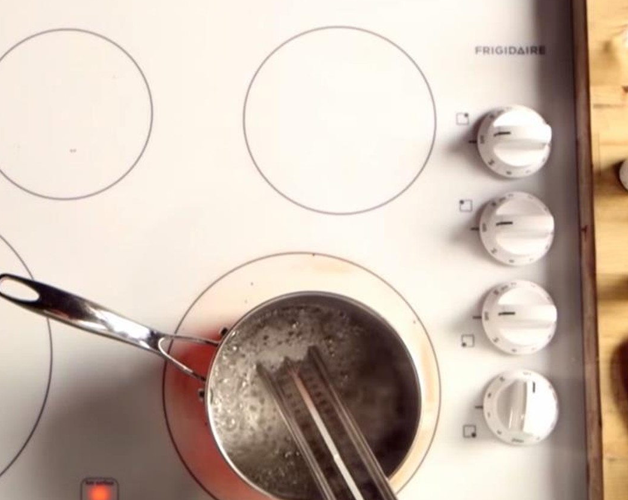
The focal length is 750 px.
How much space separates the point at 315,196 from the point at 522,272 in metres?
0.17

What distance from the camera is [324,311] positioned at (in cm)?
53

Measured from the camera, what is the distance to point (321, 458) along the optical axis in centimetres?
46

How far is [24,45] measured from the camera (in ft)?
1.93

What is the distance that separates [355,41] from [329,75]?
34 millimetres

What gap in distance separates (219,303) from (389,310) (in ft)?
0.41

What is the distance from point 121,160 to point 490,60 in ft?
0.97

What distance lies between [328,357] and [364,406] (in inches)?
1.7

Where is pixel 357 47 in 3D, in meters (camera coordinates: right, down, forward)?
(0.03, -0.16, 0.59)

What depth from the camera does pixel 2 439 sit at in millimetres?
542

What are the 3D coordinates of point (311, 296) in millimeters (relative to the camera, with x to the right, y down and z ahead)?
(-1, 30, 486)

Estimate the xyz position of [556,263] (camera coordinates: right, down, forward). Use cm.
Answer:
(18, 1, 57)

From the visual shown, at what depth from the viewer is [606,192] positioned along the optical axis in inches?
21.9

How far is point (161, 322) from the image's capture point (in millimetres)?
553

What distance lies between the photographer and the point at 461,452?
54 cm

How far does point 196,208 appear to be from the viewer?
0.57 metres

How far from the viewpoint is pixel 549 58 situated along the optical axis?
590 mm

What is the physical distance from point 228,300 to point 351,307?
0.10 meters
